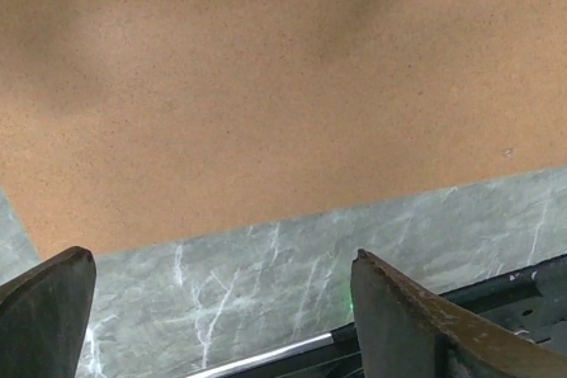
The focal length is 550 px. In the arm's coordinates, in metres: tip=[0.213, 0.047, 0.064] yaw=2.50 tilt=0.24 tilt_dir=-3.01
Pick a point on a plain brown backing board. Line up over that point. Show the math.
Plain brown backing board: at (249, 55)
Where the gripper would land: (196, 133)
Offset right in the picture ≈ 0.018 m
Offset up in the picture ≈ 0.029 m
Picture right, in the arm's axes = (cos(yaw), sin(yaw)) = (cos(2.50), sin(2.50)) = (-0.801, 0.598)
Picture up, in the arm's axes = (-sin(yaw), cos(yaw)) = (-0.598, -0.801)
Move = offset right × picture right + offset up × picture up = 0.018 × (-0.801, 0.598) + 0.029 × (-0.598, -0.801) = (-0.032, -0.012) m
Target = tip + move = (0.213, 0.047) + (-0.032, -0.012) = (0.181, 0.035) m
Distance to move = √((-0.032)² + (-0.012)²) = 0.034 m
Lined up before moving (within 0.02 m)? 0.034 ≥ 0.02, so no
